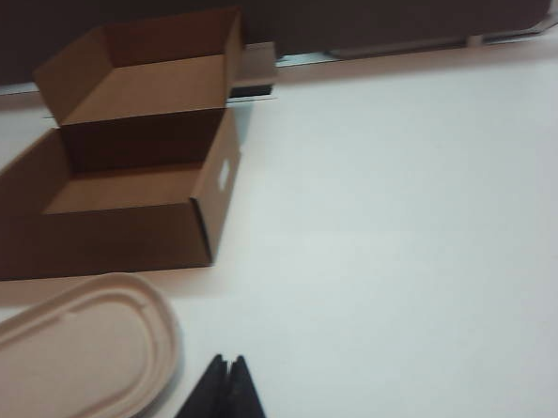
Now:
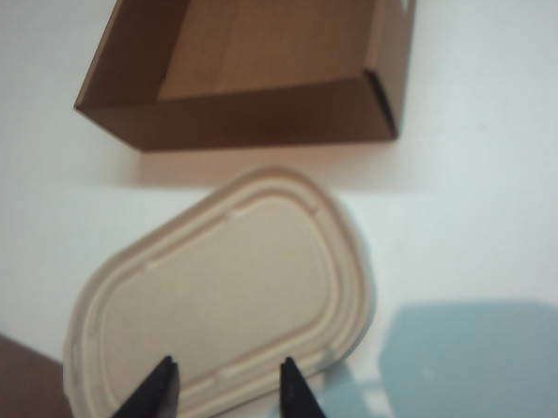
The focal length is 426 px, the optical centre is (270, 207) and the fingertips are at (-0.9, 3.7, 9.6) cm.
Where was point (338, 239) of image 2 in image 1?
[159, 324]
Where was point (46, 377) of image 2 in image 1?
out of view
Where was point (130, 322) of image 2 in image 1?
out of view
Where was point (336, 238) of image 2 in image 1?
[157, 322]
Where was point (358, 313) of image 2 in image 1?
[165, 377]
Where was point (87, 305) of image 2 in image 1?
out of view
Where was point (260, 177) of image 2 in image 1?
[98, 286]
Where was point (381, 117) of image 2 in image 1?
[199, 237]
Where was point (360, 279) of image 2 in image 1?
[172, 351]
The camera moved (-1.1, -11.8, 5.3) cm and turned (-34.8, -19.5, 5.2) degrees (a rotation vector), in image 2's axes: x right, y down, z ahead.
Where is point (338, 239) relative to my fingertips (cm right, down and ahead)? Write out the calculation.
Match in image 1: (159, 324)
Lens distortion: small
Without the rotation = (159, 324) rotated by (34.8, 19.5, -5.2) degrees = (309, 58)
Parallax in y = 58 - 239 = -181 px
Pixels from centre = 58 - 207 = -149 px
Depth = (focal length * move down - pixels from centre * move ahead) / parallax = (426 * (-11.8) - (-149) * 5.3) / (-181) = (-5026.8 - (-789.7)) / (-181) = -4237.1 / (-181) = 23.4 cm
Right of the camera = (x - centre x) * depth / focal length = (338 - 270) * 23.4 / 426 = 3.7 cm
Down from the camera = (y - centre y) * depth / focal length = (239 - 207) * 23.4 / 426 = 1.8 cm
Offset = (right, down, depth) - fingertips = (3.7, 1.8, 23.4) - (-0.9, 3.7, 9.6) = (4.6, -1.9, 13.8) cm
Between the fingers? no
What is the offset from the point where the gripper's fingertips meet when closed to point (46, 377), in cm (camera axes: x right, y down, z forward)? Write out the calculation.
Match in image 1: out of view, so can't triangulate
Depth ~ 29.9 cm
Right of the camera ~ -15.6 cm
Down from the camera ~ 11.8 cm
Offset = (right, down, depth) - fingertips = (-15.6, 11.8, 29.9) - (-0.9, 3.7, 9.6) = (-14.7, 8.1, 20.3) cm
Between the fingers? no
